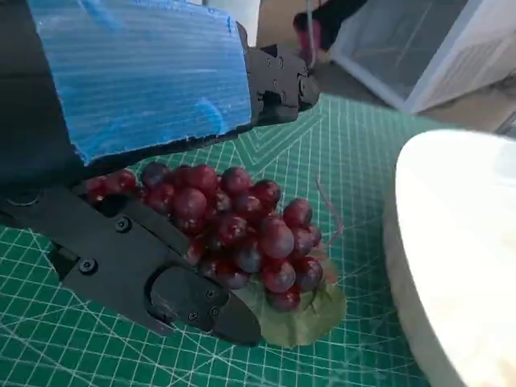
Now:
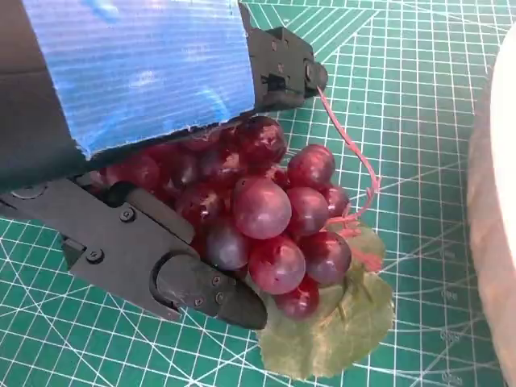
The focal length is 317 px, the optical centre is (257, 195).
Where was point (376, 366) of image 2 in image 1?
[333, 341]
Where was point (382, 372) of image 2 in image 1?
[337, 345]
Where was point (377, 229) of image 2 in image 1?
[331, 258]
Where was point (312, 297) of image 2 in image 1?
[296, 297]
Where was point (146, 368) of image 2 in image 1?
[178, 347]
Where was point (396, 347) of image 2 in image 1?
[345, 329]
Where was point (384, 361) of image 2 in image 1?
[338, 338]
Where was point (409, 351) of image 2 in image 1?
[353, 332]
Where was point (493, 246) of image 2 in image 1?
[397, 261]
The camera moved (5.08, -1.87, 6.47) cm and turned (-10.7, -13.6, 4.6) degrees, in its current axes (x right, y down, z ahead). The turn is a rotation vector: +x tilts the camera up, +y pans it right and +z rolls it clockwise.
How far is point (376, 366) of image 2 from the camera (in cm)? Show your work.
Match in image 1: (333, 341)
Lens distortion: small
Corrected for the turn = (333, 341) rotated by (10.7, 13.6, -4.6) degrees = (421, 274)
Shift in y = 274 − 366 = -92 px
Pixels from centre = 274 − 195 = 79 px
Depth = (focal length × move down − pixels from centre × move ahead) ÷ shift = (317 × (-1.87) − 79 × 6.47) ÷ (-92) = (-592.79 − 511.13) ÷ (-92) = -1103.92 ÷ (-92) = 12.0 cm
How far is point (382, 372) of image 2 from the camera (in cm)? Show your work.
Match in image 1: (337, 345)
Lens distortion: small
Corrected for the turn = (337, 345) rotated by (10.7, 13.6, -4.6) degrees = (425, 278)
Shift in y = 278 − 372 = -94 px
Pixels from centre = 278 − 195 = 83 px
Depth = (focal length × move down − pixels from centre × move ahead) ÷ shift = (317 × (-1.87) − 83 × 6.47) ÷ (-94) = (-592.79 − 537.01) ÷ (-94) = -1129.8 ÷ (-94) = 12.0 cm
